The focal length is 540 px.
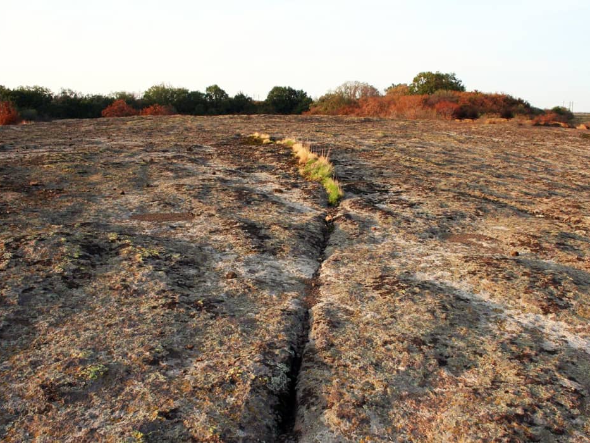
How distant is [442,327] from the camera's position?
113 inches

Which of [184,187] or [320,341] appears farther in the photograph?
[184,187]

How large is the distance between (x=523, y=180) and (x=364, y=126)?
808 centimetres

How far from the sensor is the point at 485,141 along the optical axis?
1217 centimetres

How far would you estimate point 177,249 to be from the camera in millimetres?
3958

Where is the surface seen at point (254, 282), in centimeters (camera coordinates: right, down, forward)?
(-26, 39, 346)

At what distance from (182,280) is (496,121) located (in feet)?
63.6

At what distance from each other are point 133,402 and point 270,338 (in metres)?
0.78

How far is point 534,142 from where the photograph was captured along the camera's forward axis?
12464mm

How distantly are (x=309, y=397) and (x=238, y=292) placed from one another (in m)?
1.13

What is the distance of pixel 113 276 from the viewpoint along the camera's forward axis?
340 centimetres

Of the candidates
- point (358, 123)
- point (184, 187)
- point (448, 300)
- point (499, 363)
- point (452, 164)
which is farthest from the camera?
point (358, 123)

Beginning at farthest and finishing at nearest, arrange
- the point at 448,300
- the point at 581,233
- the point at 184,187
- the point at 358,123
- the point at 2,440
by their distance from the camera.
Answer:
1. the point at 358,123
2. the point at 184,187
3. the point at 581,233
4. the point at 448,300
5. the point at 2,440

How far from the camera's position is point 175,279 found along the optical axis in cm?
341

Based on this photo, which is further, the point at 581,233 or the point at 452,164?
the point at 452,164

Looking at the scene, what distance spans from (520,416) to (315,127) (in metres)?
12.5

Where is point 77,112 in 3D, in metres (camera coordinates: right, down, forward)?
(-10.63, -5.34, 27.08)

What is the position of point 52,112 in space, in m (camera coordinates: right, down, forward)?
(-11.37, -5.10, 26.07)

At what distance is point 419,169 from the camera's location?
7.81 metres

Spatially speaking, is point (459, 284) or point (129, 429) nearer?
point (129, 429)

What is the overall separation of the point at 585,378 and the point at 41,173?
5.94m

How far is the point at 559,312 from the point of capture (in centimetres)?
306

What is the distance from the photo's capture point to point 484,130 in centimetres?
1516
